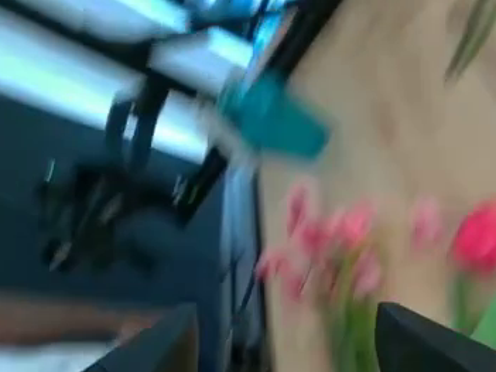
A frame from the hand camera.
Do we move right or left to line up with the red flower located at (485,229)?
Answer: right
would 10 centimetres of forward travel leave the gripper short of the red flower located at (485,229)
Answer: yes
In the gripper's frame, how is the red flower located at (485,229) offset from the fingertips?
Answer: 14.6 centimetres to the right; 4.3 centimetres down; 19.5 centimetres forward
